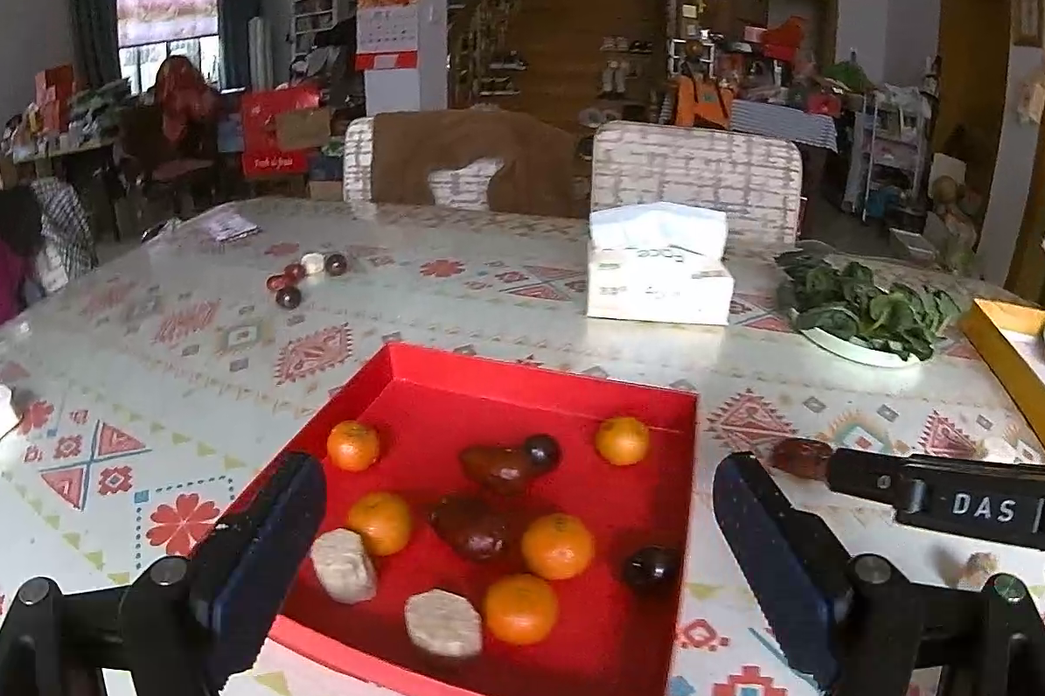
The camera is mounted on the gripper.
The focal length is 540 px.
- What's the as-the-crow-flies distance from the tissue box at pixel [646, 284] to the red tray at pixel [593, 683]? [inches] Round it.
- approx. 14 inches
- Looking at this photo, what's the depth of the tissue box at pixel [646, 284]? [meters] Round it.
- approx. 0.48 meters
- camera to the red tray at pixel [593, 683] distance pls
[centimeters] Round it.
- approx. 20 centimeters
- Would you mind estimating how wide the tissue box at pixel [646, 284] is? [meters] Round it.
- approx. 0.07 meters
